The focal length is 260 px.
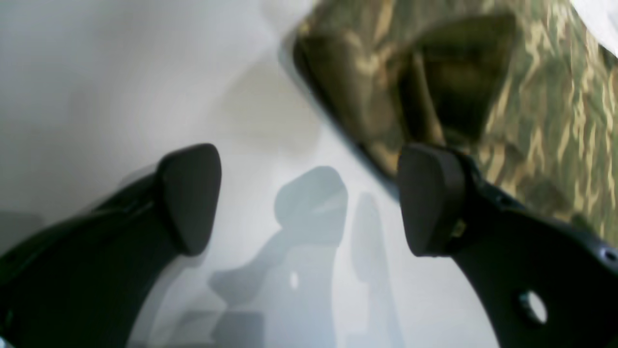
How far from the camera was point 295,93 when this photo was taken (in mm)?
134

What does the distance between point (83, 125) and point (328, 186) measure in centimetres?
10.2

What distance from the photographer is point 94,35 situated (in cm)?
10.3

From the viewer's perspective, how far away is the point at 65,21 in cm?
10.0

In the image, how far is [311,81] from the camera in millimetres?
140

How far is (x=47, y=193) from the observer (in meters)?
0.088

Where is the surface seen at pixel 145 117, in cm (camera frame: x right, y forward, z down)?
(-6.7, 10.4, -2.4)

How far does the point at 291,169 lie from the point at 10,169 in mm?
99

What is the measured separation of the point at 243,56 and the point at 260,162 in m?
0.052

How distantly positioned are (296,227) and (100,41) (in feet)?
0.365

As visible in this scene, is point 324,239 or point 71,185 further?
point 324,239

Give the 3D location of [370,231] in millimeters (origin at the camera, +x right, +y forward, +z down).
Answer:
(29, 137, 28)

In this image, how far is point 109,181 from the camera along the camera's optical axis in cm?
9.5

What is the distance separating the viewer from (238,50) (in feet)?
0.411

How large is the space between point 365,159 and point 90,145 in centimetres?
11.8

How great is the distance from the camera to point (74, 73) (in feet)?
0.321

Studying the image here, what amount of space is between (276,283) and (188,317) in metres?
0.036

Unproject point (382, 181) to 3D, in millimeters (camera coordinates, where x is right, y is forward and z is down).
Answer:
(37, 143, 3)

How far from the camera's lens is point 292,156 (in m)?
0.128
